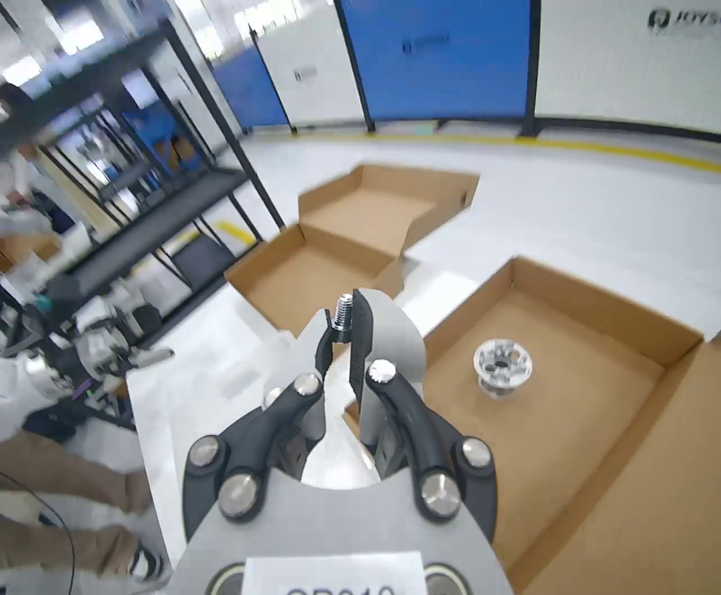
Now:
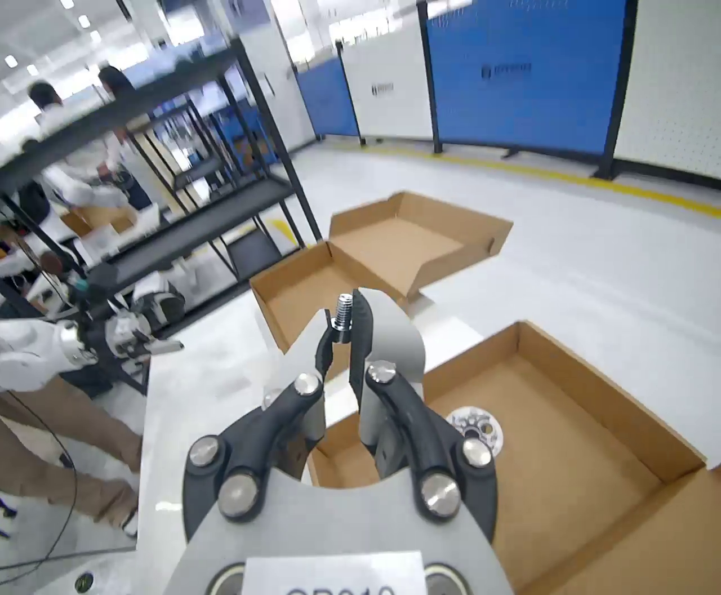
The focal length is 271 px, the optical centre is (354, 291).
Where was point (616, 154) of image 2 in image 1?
[536, 113]
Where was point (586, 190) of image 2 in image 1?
[516, 148]
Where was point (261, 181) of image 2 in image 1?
[204, 176]
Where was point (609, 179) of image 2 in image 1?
[533, 136]
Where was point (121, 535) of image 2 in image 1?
[130, 583]
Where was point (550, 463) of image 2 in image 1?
[568, 373]
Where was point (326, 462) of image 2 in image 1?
hidden
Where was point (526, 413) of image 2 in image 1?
[534, 337]
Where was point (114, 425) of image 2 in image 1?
[91, 474]
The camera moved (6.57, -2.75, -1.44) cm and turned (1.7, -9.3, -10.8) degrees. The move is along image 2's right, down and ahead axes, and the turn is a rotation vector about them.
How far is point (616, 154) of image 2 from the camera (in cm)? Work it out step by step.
Same point in image 1: (536, 113)
Lens distortion: too large to triangulate
Depth by eye ≈ 135.4 cm
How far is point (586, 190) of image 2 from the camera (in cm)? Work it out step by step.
Same point in image 1: (516, 148)
Lens distortion: too large to triangulate
Depth by eye ≈ 148.3 cm
